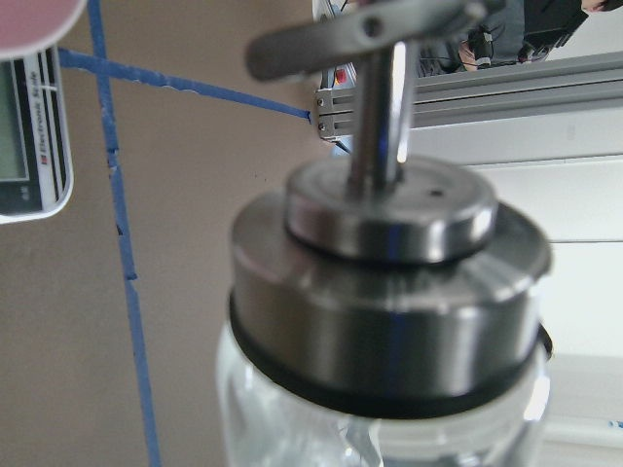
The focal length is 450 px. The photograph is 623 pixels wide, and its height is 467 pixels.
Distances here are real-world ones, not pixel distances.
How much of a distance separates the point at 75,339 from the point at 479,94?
0.495 meters

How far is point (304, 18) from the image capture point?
1.942 feet

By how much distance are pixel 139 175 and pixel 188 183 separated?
2.05 inches

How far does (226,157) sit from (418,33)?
25.2 cm

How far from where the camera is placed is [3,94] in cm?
18.8

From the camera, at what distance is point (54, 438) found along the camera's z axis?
0.749 feet

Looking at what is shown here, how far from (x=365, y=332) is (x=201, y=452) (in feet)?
0.769

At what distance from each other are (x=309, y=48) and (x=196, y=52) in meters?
0.219

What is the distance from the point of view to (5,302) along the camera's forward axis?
207mm

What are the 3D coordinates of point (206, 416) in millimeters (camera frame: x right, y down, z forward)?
(-84, 147, 358)

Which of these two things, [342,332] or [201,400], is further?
[201,400]

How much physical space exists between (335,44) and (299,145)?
393 mm

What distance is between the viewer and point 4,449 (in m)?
0.204

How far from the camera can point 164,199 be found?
316 millimetres

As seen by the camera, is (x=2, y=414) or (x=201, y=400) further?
(x=201, y=400)

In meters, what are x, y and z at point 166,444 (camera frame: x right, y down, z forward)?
(-0.101, 0.147, 0.311)

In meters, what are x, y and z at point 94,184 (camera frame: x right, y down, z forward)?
(-0.125, -0.027, 0.258)

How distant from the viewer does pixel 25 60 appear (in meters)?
0.198

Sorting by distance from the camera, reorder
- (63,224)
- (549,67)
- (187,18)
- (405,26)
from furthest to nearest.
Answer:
1. (549,67)
2. (187,18)
3. (63,224)
4. (405,26)

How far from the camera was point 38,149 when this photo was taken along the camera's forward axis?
20.2 centimetres

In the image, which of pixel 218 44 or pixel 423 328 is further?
pixel 218 44

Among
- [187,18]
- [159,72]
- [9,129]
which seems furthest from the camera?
[187,18]

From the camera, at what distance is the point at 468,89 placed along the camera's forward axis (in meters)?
0.542
